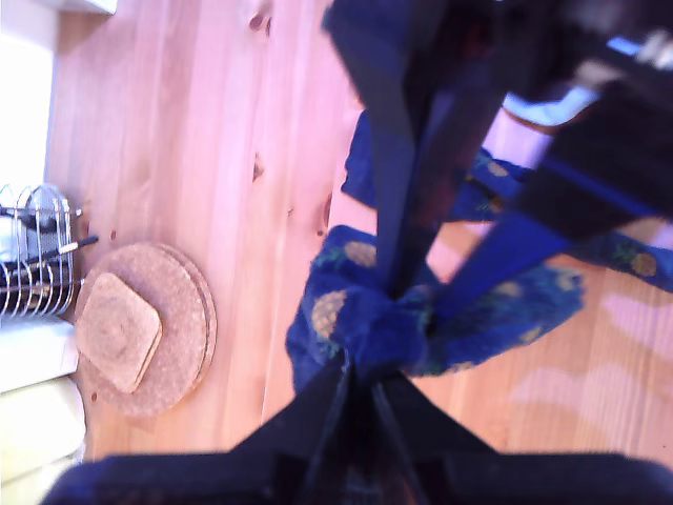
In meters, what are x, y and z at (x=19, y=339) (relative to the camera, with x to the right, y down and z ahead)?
(-0.366, 0.091, 0.539)

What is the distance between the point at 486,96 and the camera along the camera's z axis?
12.7 cm

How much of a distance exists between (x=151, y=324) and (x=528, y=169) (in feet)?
1.25

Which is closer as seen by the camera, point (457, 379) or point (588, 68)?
point (588, 68)

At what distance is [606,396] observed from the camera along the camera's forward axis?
0.35m

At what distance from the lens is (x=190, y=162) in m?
0.52

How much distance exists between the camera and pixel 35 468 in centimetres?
55.7

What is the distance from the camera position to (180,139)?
0.52 m

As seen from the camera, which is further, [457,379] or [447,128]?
[457,379]

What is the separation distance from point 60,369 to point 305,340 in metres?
0.55

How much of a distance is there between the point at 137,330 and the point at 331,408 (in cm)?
45.0

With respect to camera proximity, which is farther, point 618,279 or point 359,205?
point 359,205

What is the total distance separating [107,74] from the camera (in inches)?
22.29

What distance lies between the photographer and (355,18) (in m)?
0.10

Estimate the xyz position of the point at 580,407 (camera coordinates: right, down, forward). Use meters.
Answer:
(0.180, 0.113, 0.362)

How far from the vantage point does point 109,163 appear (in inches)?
22.42

